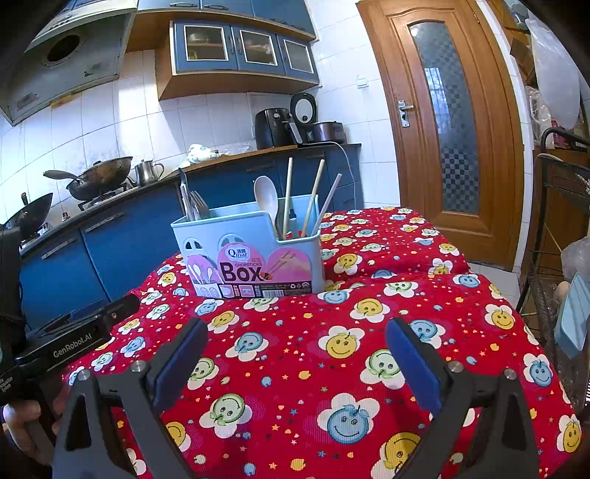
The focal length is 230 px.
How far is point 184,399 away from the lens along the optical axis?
14.4 cm

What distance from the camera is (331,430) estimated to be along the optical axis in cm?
10.9

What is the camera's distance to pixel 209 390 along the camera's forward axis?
0.503ft

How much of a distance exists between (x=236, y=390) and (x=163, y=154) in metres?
1.29

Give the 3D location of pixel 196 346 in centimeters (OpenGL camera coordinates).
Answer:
(-4.7, -4.2, -9.3)

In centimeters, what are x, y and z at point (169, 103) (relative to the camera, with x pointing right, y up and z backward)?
(-73.3, 89.0, -94.0)

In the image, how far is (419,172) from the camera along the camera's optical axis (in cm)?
119.4

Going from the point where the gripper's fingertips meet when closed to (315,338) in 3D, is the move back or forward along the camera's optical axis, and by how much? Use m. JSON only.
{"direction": "forward", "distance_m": 0.064}

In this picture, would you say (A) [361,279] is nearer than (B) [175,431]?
No

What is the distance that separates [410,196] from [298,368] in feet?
4.73

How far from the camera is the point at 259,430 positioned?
0.12 metres

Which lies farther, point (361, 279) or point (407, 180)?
point (407, 180)

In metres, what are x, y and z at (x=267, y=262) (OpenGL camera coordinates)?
(-0.032, -0.007, -0.257)

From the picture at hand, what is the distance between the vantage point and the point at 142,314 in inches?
10.90

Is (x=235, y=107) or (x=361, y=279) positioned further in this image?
(x=235, y=107)

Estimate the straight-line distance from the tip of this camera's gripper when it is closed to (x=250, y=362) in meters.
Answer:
0.09

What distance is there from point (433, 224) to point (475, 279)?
4.215ft

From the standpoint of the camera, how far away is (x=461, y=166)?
3.278 feet

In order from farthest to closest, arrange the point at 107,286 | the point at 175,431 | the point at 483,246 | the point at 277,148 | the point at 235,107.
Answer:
the point at 235,107, the point at 483,246, the point at 277,148, the point at 107,286, the point at 175,431

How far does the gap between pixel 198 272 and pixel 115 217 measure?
0.53 meters

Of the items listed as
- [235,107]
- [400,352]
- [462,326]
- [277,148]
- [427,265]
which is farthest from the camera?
[235,107]

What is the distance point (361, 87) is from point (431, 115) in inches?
20.42

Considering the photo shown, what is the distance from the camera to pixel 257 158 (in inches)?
35.14

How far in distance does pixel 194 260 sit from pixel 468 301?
0.32m

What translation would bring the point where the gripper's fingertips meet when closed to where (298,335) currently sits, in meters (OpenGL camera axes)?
(0.001, -0.037, -0.071)

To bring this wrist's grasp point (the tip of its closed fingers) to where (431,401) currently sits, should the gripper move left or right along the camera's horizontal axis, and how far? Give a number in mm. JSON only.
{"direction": "right", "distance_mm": 47}

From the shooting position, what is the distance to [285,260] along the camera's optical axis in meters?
0.25
